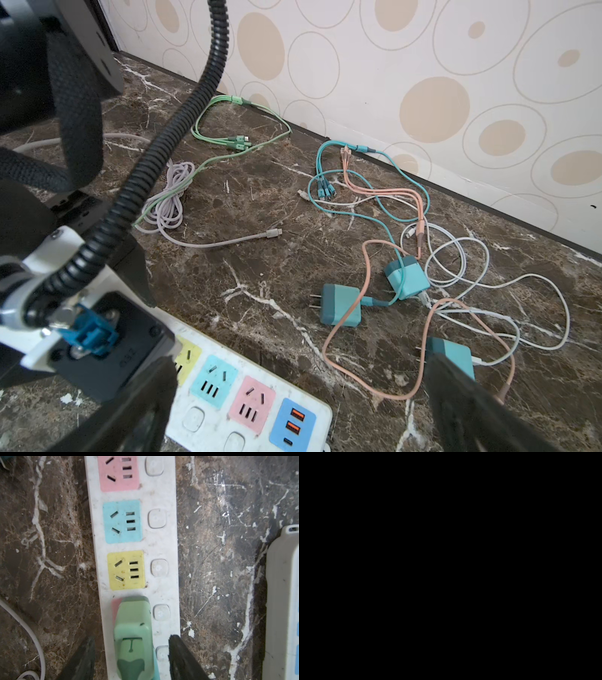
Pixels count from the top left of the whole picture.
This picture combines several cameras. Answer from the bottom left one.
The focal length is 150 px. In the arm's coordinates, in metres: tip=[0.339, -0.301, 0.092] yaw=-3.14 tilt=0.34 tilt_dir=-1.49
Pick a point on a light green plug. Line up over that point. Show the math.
Light green plug: pixel (133, 639)
Spot straight below the gripper: (131, 641)
Offset right in the picture ≈ 0.001 m
Offset up in the picture ≈ -0.002 m
Picture right, in the arm's axes = (cos(yaw), sin(yaw)) = (cos(-3.14), sin(-3.14)) = (-1.000, -0.002)
Picture up, in the arm's axes = (-sin(yaw), cos(yaw)) = (0.002, -1.000)
Move = offset right * picture right + offset up * picture up = 0.001 * (-1.000, -0.002) + (-0.002) * (0.002, -1.000) = (-0.001, 0.002) m
Goal = tip + move = (0.339, -0.301) + (-0.001, 0.002) = (0.338, -0.299) m
Distance to move = sqrt((-0.001)^2 + 0.002^2) = 0.002 m
Lined up already (within 0.02 m)? 0.002 < 0.02, so yes
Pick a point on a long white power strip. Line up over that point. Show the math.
Long white power strip: pixel (165, 494)
Spot straight below the gripper: (131, 641)
Offset right in the picture ≈ 0.029 m
Offset up in the picture ≈ 0.098 m
Picture right, in the arm's axes = (cos(yaw), sin(yaw)) = (cos(-3.14), sin(-3.14)) = (-1.000, -0.002)
Picture up, in the arm's axes = (-sin(yaw), cos(yaw)) = (0.002, -1.000)
Move = offset right * picture right + offset up * picture up = 0.029 * (-1.000, -0.002) + 0.098 * (0.002, -1.000) = (-0.029, -0.098) m
Goal = tip + move = (0.339, -0.301) + (-0.029, -0.098) = (0.310, -0.399) m
Distance to move = sqrt((-0.029)^2 + (-0.098)^2) = 0.102 m
Lined up already (within 0.02 m)? 0.102 >= 0.02, so no
